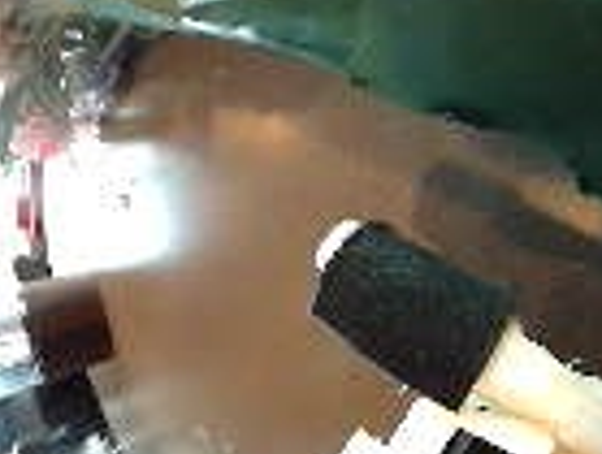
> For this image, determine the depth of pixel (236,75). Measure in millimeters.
145 mm or so.
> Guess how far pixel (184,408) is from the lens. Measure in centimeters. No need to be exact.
The camera is 23 cm from pixel (184,408).
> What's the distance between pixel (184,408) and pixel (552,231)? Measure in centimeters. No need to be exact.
I get 27 cm.
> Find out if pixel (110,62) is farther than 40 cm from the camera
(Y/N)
N
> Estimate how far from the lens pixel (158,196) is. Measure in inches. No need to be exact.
About 8 in from the camera.
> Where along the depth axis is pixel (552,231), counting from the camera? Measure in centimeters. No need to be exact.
Its depth is about 7 cm.
